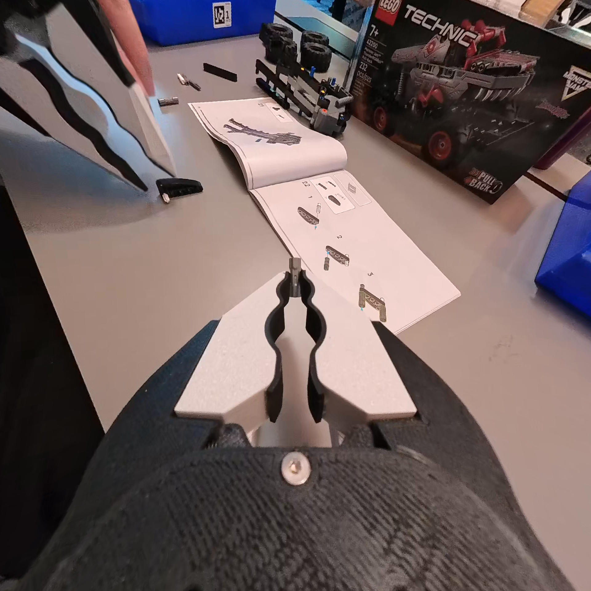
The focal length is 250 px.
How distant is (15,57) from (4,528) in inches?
12.69

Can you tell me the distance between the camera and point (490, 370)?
19.9 cm

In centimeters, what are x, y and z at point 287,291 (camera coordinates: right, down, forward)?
(-0.4, -0.2, 12.6)

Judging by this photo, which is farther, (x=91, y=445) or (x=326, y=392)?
(x=91, y=445)

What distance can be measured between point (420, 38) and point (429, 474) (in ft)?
1.386

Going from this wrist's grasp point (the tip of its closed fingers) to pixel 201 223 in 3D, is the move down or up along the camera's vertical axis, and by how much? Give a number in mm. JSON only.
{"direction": "up", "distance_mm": 51}

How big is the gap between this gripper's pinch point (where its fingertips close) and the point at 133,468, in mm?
117

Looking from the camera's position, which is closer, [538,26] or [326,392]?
[326,392]

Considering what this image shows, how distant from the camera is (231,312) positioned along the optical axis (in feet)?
0.324

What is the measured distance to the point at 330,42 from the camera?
0.549m

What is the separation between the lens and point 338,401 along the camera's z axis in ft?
0.220

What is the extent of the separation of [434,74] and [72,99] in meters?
0.368

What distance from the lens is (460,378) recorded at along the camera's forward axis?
191 mm

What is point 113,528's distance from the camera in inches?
1.65

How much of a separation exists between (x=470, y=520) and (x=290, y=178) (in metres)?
0.287

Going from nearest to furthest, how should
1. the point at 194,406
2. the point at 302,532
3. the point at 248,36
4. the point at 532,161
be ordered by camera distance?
the point at 302,532 < the point at 194,406 < the point at 532,161 < the point at 248,36

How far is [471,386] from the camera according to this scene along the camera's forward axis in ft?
0.619

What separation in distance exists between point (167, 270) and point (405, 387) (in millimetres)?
189

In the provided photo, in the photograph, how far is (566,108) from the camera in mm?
238

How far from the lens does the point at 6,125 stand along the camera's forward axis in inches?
9.81

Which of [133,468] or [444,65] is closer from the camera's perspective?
[133,468]

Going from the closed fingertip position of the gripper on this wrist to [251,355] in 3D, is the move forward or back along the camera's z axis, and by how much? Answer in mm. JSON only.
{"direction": "back", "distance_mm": 73}

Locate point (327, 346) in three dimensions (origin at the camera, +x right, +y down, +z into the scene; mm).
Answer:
(11, 17, 83)

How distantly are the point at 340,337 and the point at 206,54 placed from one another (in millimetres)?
553

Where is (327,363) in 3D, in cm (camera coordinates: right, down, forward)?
(1.0, 2.1, 7.7)

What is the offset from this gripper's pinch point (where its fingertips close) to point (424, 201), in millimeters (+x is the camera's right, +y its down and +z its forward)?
(157, -100, 149)

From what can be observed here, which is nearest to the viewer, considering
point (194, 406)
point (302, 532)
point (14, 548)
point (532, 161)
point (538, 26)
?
point (302, 532)
